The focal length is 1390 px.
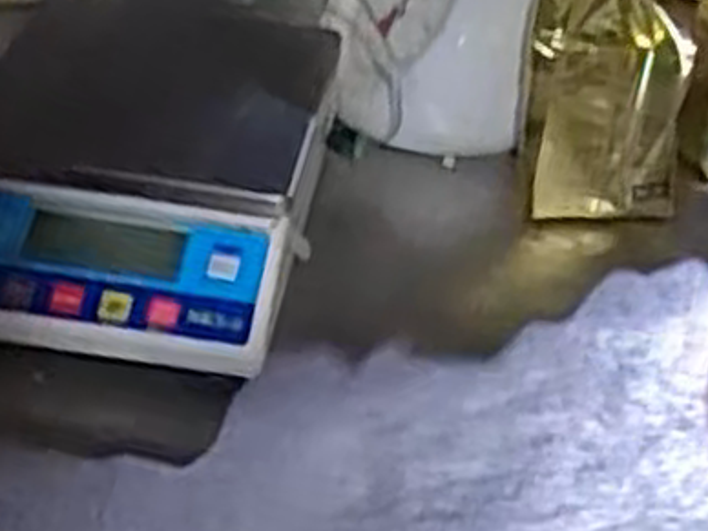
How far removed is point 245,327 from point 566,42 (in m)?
0.253

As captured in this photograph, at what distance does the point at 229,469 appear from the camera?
2.194 ft

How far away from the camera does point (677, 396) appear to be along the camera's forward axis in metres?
0.747

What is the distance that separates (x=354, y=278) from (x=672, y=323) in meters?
0.181

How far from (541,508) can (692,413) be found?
0.116 metres

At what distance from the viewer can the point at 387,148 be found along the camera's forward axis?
879mm

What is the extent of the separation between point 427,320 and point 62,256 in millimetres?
197

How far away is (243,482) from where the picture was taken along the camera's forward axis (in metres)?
0.664

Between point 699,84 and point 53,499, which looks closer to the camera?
point 53,499

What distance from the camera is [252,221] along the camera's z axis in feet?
2.276

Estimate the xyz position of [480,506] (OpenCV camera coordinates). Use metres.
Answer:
(0.062, 0.117, 0.674)

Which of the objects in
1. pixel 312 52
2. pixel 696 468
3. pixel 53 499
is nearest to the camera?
pixel 53 499

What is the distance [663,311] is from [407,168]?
0.198 m

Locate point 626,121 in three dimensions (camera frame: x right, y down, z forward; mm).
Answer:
(161, -85, 805)

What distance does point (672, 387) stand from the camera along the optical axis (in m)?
0.750

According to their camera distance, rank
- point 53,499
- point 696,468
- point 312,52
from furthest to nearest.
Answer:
point 312,52 → point 696,468 → point 53,499

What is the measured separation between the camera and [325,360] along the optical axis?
0.732m

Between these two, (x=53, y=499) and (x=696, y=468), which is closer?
(x=53, y=499)

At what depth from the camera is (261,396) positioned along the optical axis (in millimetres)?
709

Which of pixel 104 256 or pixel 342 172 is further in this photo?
pixel 342 172

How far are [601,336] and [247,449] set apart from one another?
0.210m

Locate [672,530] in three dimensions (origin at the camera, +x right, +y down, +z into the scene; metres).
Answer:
(0.157, 0.131, 0.679)

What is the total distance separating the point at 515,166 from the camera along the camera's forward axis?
0.858 metres
